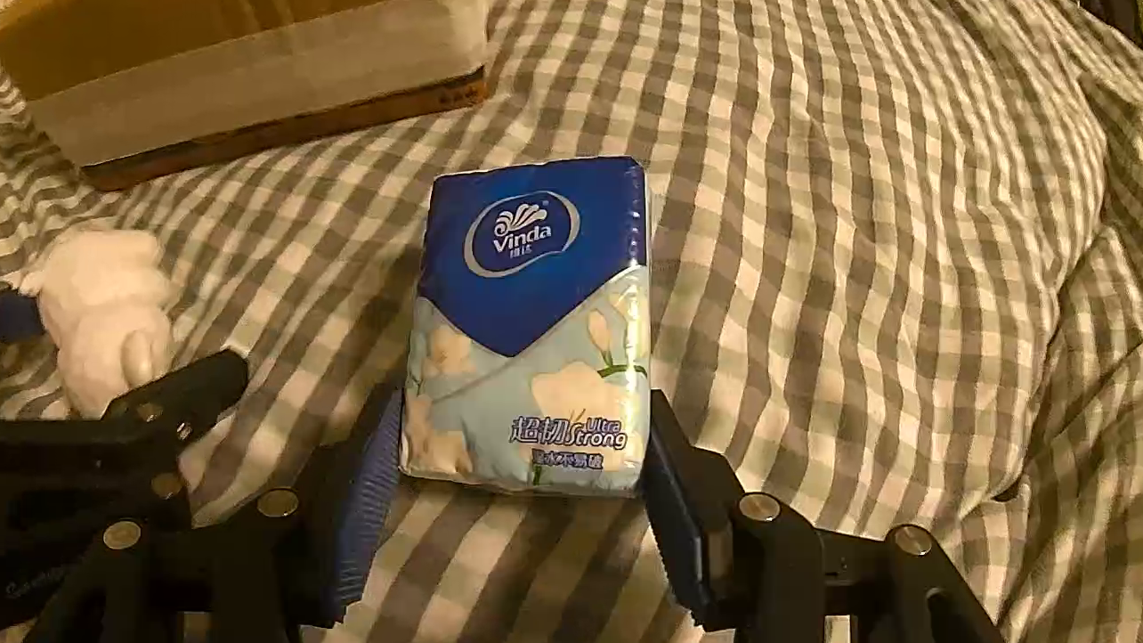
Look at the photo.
Input: To set a cup down right next to the grey cloth at x=942, y=224, which side of the image should it go on, right or left?
Output: right
Input: Suppose the grey cloth at x=942, y=224 gets flicked horizontally so it crosses the whole picture before leaving. Does it go right or left?
Output: left
Input: Is the cardboard box at x=308, y=15 more or less of a hazard to an arm working on the left side of the view than to one on the right?
Output: more
